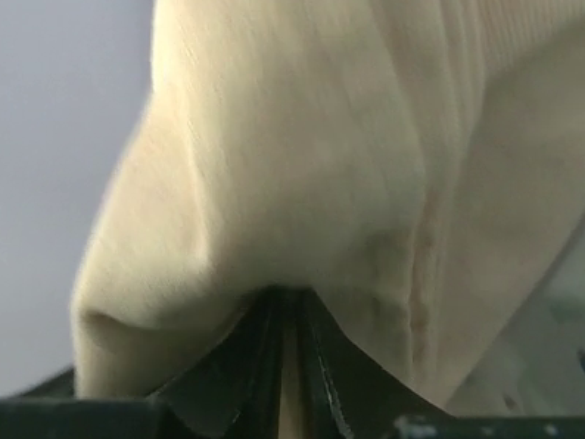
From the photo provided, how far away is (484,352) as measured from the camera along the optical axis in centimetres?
14.6

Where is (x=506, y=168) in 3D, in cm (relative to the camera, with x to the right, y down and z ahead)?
(4.5, -1.1, 12.3)

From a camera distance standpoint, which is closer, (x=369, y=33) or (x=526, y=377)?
(x=369, y=33)

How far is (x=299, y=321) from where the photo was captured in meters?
0.118

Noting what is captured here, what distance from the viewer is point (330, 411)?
0.076m

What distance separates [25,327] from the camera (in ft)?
2.261

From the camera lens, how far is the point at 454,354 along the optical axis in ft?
0.474

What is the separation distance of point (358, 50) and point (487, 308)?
7.2cm

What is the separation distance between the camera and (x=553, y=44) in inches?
4.13

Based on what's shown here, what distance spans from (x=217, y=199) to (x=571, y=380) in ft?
0.287

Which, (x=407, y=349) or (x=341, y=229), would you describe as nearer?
(x=341, y=229)

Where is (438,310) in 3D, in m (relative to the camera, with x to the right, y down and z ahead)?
(0.035, 0.022, 0.138)

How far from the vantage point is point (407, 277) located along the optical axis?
0.417 feet

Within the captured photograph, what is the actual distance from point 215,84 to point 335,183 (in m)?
0.028

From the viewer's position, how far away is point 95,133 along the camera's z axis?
2.039 feet

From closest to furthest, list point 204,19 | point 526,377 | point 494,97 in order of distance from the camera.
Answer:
point 204,19, point 494,97, point 526,377

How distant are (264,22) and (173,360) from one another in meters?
0.072

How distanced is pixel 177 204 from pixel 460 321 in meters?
0.076

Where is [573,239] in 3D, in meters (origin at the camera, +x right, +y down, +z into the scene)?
(0.057, 0.004, 0.117)

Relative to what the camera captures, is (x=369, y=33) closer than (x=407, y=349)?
Yes

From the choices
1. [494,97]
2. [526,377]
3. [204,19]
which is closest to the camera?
[204,19]

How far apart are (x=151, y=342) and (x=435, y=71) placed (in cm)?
7.9

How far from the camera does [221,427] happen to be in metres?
0.065
